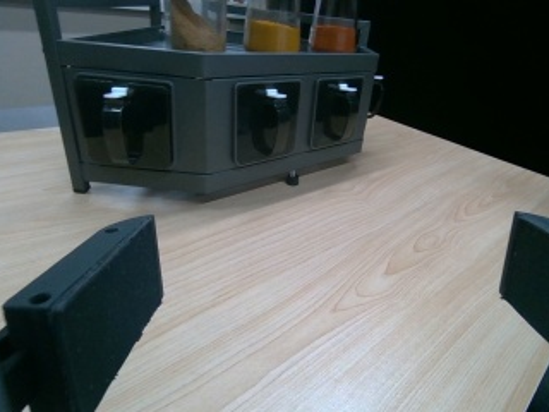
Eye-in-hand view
Q1. closer to camera: the spot at pixel (434,88) or the spot at pixel (319,43)?
A1. spot at pixel (319,43)

Q2. closer to camera: the spot at pixel (438,107) or the spot at pixel (407,217)?
A2. spot at pixel (407,217)

Q3. closer to camera: the spot at pixel (100,26) or the spot at pixel (469,332)?
A3. spot at pixel (469,332)

Q4. Where along the depth axis is the spot at pixel (21,184), counting from the camera in metres? Round it. Leave out the unit.
A4. 0.41

Q5. What's the spatial distance between the spot at pixel (434,88) and the spot at pixel (21,184) in metres? Round it. Leave out the unit.
A5. 1.10

Q6. Let me check the distance from the spot at pixel (438,107) to the spot at pixel (319,43). (Unit: metres) Round it. Leave out the unit.
A6. 0.74

